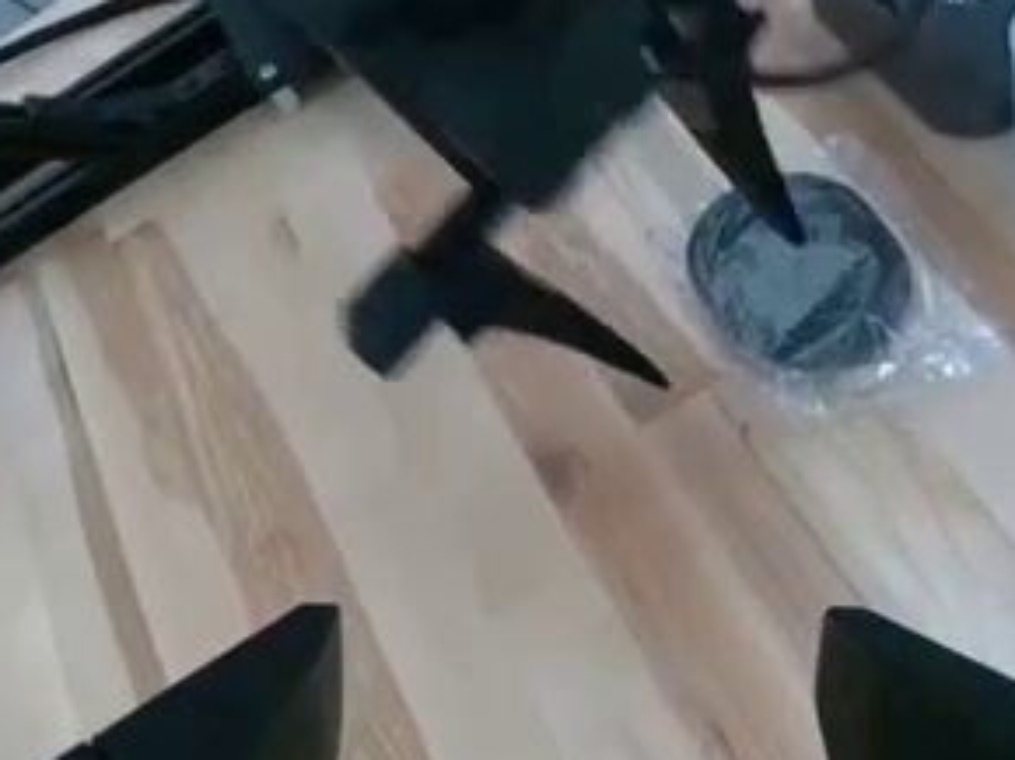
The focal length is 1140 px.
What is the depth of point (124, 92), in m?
0.637
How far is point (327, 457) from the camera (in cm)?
50.1
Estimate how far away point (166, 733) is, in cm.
7.6
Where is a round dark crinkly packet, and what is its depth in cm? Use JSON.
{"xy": [803, 299], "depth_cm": 45.4}
